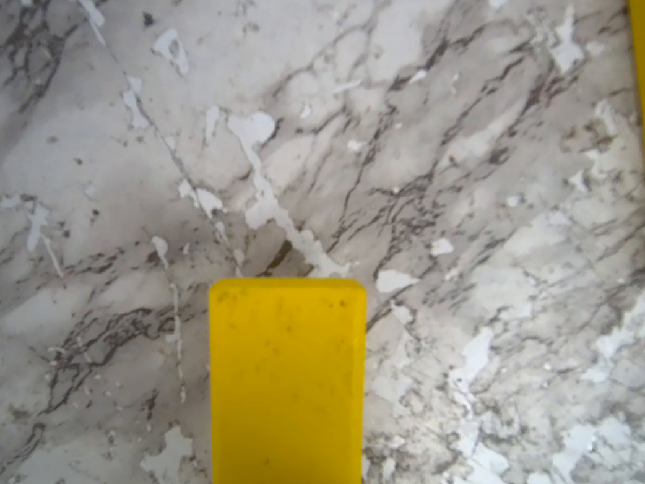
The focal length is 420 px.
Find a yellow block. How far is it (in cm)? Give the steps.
Position in the image: (288, 327)
Edges: (213, 462), (360, 462)
Size in pixels = 360 - 213 = 147 px
Physical size ≈ 2.7 cm
Distance from the camera = focal length · physical size / size in pixels = 420 · 2.7 / 147 = 7.7 cm
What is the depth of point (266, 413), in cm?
7.6
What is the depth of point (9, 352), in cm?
10.8
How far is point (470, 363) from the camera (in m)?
0.11
